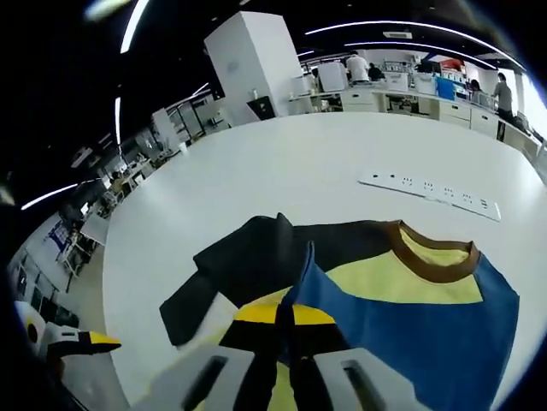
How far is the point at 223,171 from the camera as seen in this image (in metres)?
0.533

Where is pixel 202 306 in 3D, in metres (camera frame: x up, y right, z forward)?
(-0.114, -0.104, 0.200)

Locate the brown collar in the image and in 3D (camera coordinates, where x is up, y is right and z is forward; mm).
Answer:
[432,261], at (-46, 168, 146)

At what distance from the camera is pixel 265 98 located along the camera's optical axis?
2035 millimetres

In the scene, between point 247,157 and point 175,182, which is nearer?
point 247,157

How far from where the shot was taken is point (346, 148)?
416mm

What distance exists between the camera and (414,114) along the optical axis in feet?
8.498

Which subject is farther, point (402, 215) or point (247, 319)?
point (402, 215)

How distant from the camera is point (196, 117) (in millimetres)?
5149

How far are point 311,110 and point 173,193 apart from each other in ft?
8.451

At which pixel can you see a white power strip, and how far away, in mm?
[427,190], 230 mm

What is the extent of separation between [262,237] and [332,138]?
40.8 cm

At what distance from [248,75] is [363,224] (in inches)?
110.31

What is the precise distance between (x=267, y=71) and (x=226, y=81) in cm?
82.3

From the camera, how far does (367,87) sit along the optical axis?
156.8 cm

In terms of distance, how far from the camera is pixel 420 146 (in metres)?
0.339

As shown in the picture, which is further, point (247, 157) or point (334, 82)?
point (334, 82)

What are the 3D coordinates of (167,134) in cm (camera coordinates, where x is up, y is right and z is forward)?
(278.2, -371.2, 443.6)

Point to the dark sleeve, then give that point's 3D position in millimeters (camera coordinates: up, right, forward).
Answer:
(248,265), at (-59, -44, 224)

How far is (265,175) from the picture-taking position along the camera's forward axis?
42.2 cm

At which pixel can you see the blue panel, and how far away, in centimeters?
[410, 330], 11.1 centimeters
